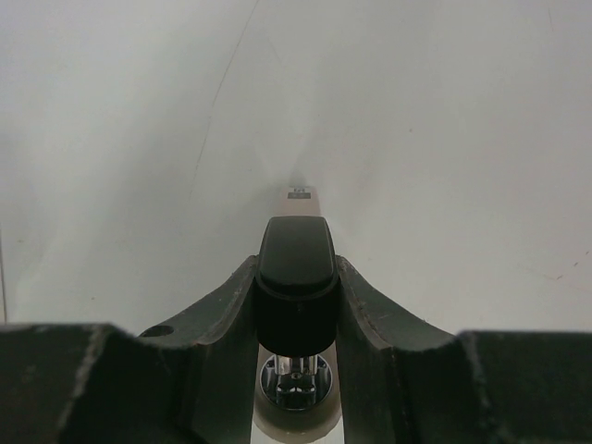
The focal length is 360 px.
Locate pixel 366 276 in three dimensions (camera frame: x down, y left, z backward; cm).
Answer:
(3.6, -4.7, -25.5)

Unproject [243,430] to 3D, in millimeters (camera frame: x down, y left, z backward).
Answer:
(59, 16, -102)

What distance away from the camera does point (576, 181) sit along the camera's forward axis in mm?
293

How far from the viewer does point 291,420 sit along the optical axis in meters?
0.142

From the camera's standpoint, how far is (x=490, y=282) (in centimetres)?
26.3

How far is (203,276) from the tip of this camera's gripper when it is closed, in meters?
0.114

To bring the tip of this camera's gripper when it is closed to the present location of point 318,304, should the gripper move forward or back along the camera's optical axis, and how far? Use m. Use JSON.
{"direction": "back", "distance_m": 0.029}

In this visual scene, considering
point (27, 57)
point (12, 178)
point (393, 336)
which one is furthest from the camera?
point (27, 57)

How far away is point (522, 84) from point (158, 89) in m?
0.303

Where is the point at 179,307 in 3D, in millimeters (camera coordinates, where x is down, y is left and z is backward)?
(54, 79, -236)

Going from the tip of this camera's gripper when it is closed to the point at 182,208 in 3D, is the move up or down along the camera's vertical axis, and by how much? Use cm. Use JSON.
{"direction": "up", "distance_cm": 2.8}

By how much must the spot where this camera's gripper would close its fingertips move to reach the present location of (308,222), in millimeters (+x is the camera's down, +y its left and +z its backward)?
(-18, -5, -6)

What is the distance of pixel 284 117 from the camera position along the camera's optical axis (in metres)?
0.277

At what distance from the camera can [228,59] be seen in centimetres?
28.5

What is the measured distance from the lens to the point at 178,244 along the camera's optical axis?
0.246 meters

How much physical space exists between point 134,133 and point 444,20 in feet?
0.921

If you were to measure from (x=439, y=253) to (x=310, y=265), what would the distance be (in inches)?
6.57

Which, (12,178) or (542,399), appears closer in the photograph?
(542,399)

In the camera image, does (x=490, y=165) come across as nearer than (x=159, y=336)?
No

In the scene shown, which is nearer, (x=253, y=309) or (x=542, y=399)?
(x=542, y=399)

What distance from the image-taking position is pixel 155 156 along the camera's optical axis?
25.9 cm

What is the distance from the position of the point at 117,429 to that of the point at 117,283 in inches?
8.66

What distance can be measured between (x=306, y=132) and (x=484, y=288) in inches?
6.86

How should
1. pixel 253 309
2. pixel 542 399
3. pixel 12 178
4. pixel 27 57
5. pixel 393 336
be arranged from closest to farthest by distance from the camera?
pixel 542 399 → pixel 393 336 → pixel 253 309 → pixel 12 178 → pixel 27 57

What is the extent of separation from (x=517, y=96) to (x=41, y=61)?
0.382 meters

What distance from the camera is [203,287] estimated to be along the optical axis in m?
0.241

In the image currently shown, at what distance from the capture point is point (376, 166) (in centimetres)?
27.6
